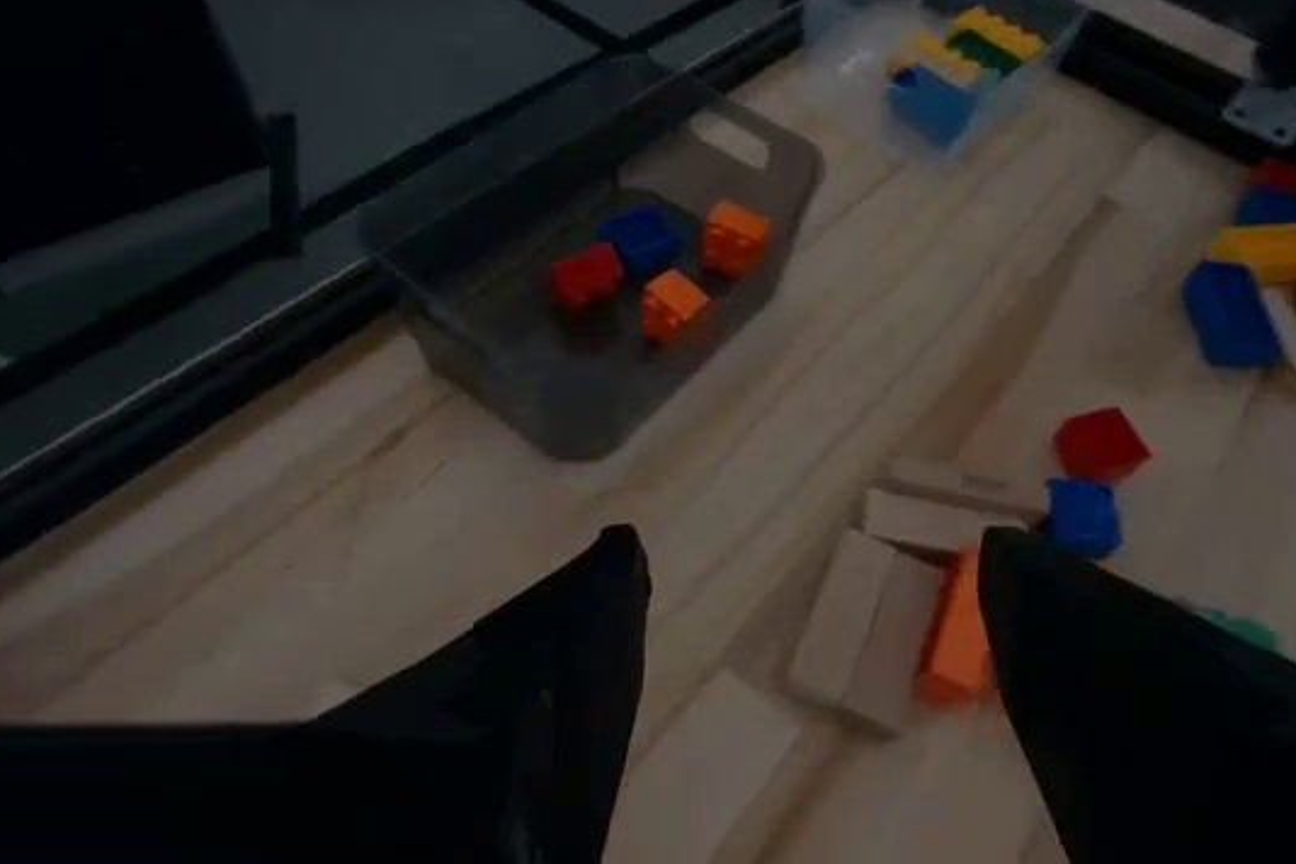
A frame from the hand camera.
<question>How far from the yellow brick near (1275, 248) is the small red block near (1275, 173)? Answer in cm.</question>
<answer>8.3</answer>
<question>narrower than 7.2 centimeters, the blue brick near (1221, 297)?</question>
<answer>yes</answer>
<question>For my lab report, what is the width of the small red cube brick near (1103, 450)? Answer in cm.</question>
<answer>3.8</answer>
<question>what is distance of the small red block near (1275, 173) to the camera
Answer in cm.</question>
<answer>53.6</answer>
